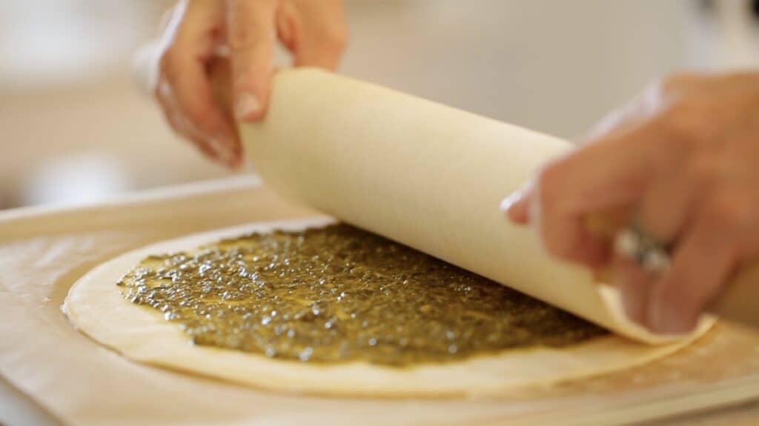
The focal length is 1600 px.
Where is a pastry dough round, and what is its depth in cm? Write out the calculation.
Position in the image: (305, 375)
Endpoints: (63, 307), (691, 339)
Size in the image = sqrt((691 - 63)**2 + (339 - 307)**2) = 629 px
Physical size ~ 24.2 cm
Depth = focal length * physical size / size in the image = 1600 * 24.2 / 629 = 61.6 cm
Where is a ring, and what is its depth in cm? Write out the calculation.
Position in the image: (642, 249)
Endpoints: (618, 233), (668, 267)
Size in the image = sqrt((668 - 618)**2 + (267 - 233)**2) = 60 px
Physical size ~ 2.0 cm
Depth = focal length * physical size / size in the image = 1600 * 2.0 / 60 = 53.3 cm
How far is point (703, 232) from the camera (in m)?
0.515
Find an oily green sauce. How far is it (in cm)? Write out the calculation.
Position in the image: (342, 300)
Endpoints: (122, 281), (600, 330)
Size in the image = sqrt((600 - 122)**2 + (330 - 281)**2) = 481 px
Physical size ~ 20.2 cm
Depth = focal length * physical size / size in the image = 1600 * 20.2 / 481 = 67.2 cm
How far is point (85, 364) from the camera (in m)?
0.626
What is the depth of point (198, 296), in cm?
68.8
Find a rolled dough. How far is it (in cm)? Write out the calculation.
Position in the image: (405, 205)
Endpoints: (82, 278), (706, 319)
Size in the image = sqrt((706 - 82)**2 + (319 - 278)**2) = 625 px
Physical size ~ 27.1 cm
Depth = focal length * physical size / size in the image = 1600 * 27.1 / 625 = 69.4 cm
